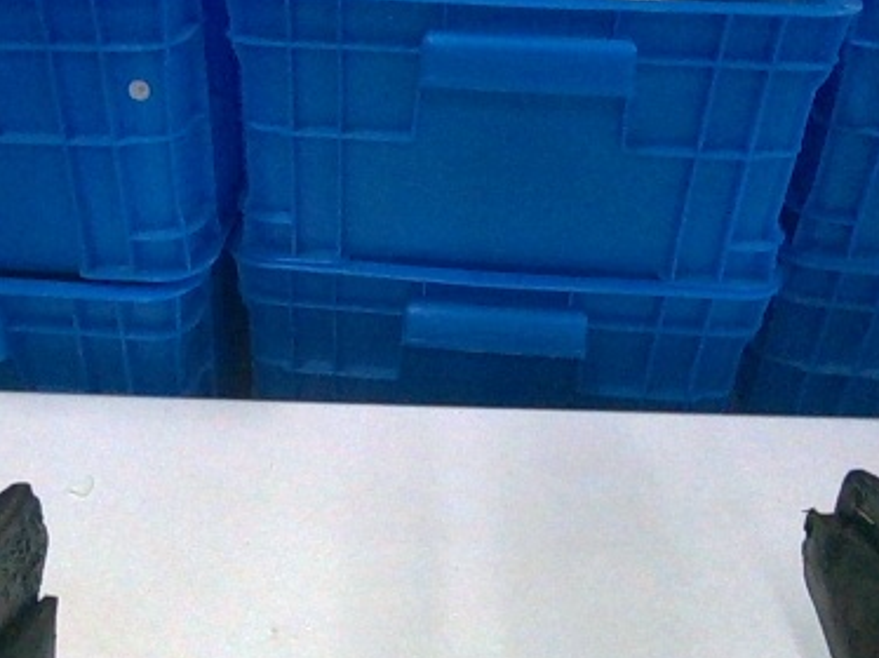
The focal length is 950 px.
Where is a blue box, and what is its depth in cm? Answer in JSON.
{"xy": [537, 128], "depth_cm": 49.3}
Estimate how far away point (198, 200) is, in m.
0.520
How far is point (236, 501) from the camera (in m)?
0.458
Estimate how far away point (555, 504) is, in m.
0.458
